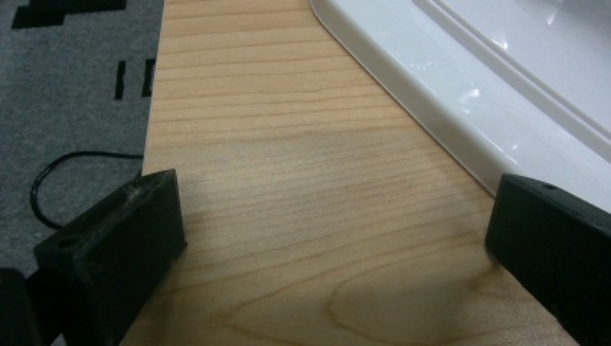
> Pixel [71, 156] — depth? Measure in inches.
31.5 inches
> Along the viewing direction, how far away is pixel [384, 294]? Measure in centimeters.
9.3 centimeters
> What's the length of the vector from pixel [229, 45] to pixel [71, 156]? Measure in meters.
0.878 meters
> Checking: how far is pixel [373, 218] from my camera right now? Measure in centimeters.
10.2 centimeters
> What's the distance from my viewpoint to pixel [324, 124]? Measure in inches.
4.6 inches
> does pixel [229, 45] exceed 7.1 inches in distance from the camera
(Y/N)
N
